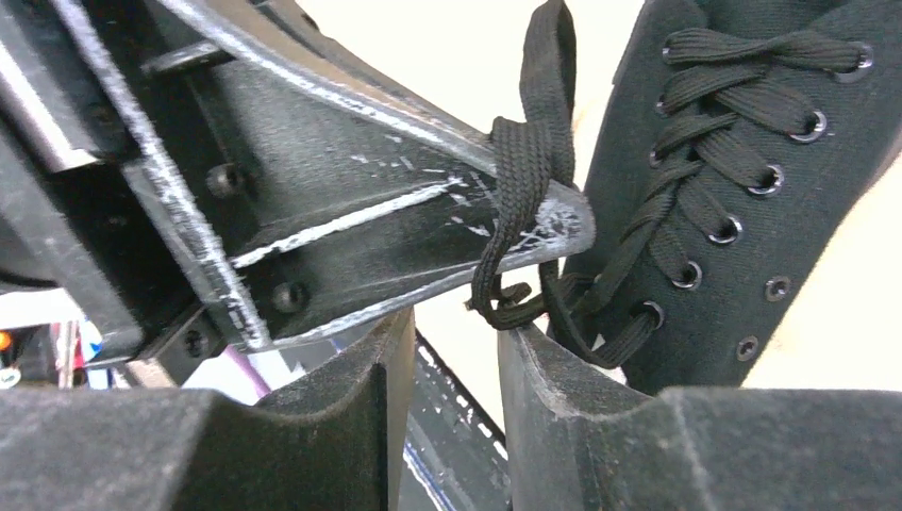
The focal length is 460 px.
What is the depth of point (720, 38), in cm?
13.1
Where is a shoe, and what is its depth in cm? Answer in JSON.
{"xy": [750, 138], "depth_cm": 12.5}
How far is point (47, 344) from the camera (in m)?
1.285
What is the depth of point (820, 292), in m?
0.156
